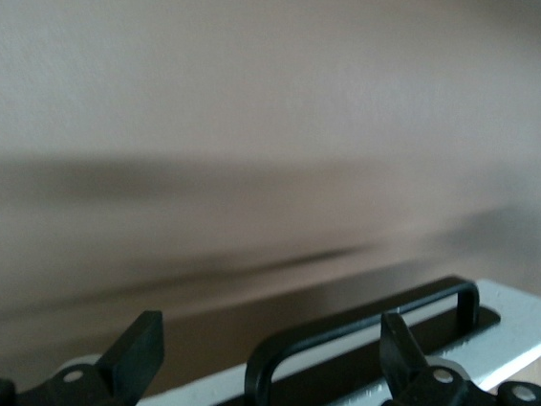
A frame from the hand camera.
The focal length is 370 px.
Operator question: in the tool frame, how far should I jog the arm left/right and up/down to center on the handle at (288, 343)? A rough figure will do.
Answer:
Right by 1cm and down by 2cm
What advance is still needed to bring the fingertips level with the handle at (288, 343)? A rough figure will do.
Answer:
2cm
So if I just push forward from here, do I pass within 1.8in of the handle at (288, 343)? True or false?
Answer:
True
